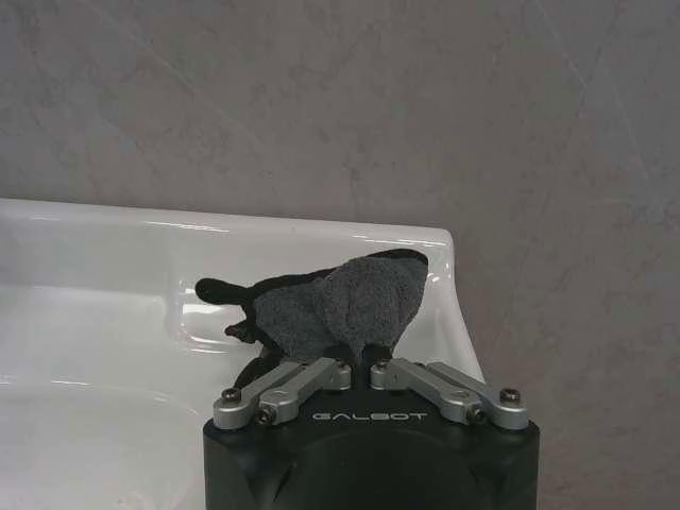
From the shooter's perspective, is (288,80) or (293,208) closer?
(288,80)

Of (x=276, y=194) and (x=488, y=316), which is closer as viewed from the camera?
(x=276, y=194)

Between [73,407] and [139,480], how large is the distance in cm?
7.3

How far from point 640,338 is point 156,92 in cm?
49.0

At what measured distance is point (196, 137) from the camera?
305mm

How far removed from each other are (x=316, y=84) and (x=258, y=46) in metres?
0.044

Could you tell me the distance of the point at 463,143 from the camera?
30.7 centimetres

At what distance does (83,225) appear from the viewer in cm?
31.5

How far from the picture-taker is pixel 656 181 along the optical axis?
1.057 feet

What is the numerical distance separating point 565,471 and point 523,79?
0.508 metres

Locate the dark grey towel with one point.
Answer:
(328, 308)

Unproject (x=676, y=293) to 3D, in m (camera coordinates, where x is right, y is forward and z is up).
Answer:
(0.317, 0.381, -0.034)

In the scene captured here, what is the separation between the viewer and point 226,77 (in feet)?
0.926

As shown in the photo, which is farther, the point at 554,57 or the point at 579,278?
the point at 579,278

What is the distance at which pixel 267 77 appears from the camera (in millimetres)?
282

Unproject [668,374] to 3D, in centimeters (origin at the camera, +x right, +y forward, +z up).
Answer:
(35.7, 43.9, -12.5)

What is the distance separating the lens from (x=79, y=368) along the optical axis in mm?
287

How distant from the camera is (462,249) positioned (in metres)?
0.357
